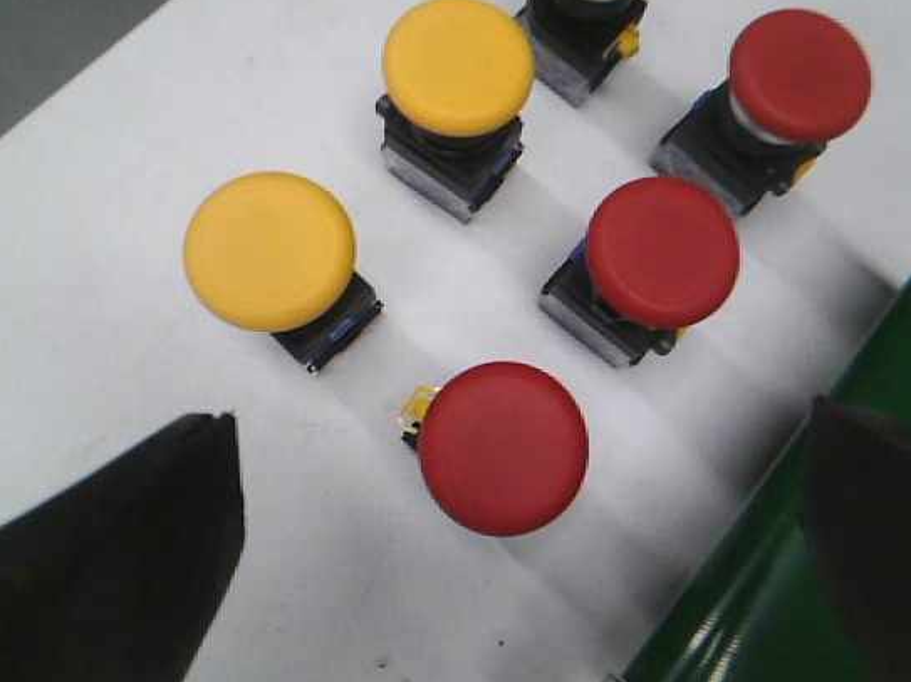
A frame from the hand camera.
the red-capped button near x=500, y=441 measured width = 38mm
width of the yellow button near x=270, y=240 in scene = 38mm
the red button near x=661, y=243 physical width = 38mm
